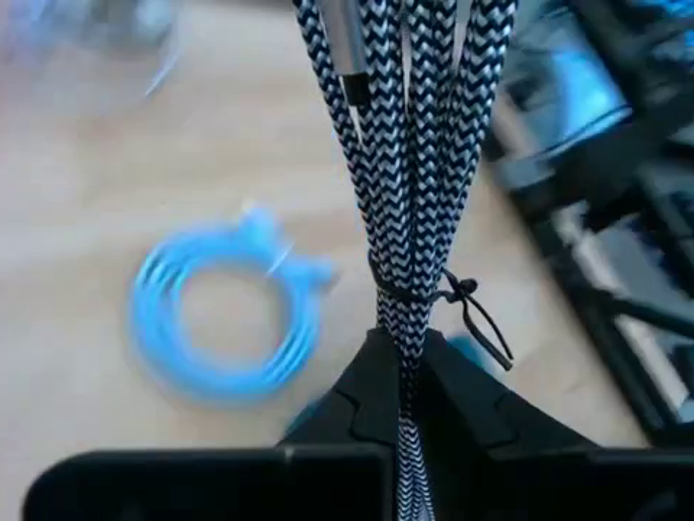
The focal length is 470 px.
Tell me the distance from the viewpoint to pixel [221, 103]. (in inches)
19.2 in
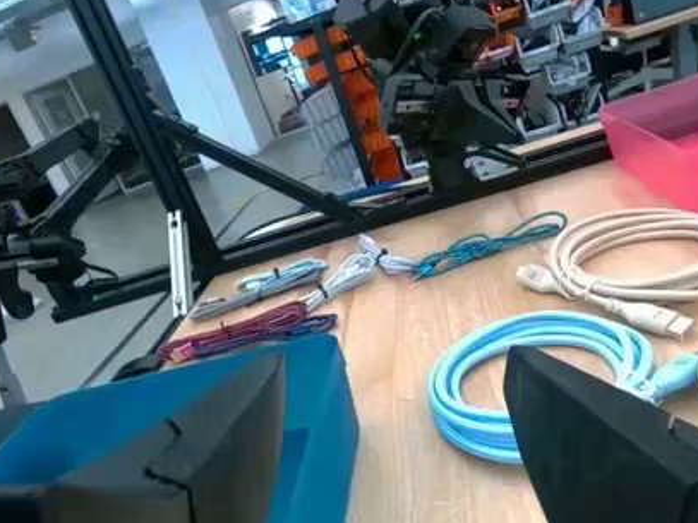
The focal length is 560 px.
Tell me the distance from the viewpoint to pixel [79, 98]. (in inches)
194.8 in
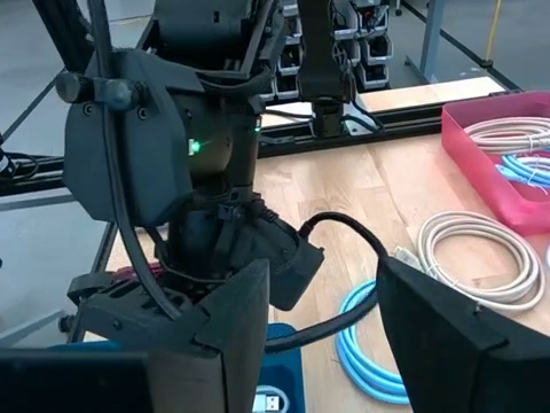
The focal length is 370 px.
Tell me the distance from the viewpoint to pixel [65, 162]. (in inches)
6.6 in
